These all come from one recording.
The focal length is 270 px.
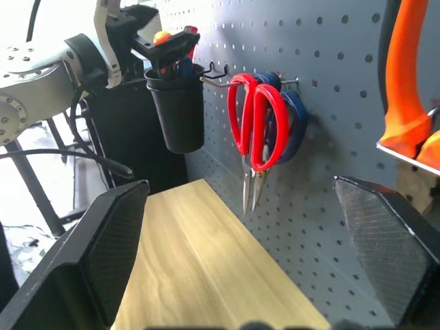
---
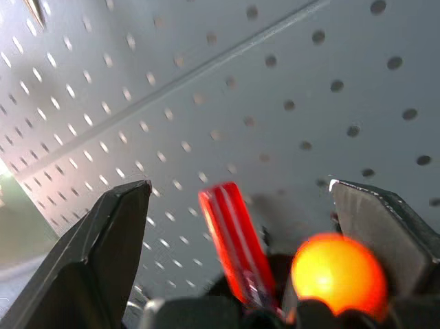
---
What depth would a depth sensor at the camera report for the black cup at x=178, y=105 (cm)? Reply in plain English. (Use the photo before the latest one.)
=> That's 35 centimetres.
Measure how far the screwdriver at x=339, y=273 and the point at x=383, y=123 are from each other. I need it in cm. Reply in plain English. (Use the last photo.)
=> approx 9 centimetres
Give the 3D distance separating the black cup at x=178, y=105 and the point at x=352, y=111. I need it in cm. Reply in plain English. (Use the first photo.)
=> Around 21 centimetres.
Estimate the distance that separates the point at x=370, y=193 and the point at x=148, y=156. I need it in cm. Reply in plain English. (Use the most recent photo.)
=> The distance is about 16 centimetres.
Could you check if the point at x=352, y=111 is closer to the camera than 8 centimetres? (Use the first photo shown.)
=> nope
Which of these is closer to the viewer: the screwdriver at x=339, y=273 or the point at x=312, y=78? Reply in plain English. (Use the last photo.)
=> The screwdriver at x=339, y=273 is closer to the camera.
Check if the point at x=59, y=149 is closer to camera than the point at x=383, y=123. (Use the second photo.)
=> nope
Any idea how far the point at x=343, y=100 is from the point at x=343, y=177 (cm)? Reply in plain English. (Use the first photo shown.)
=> 12 centimetres or so.
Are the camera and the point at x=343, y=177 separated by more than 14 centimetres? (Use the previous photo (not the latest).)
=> nope
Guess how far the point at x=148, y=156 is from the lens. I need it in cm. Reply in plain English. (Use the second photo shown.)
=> Maybe 21 centimetres.
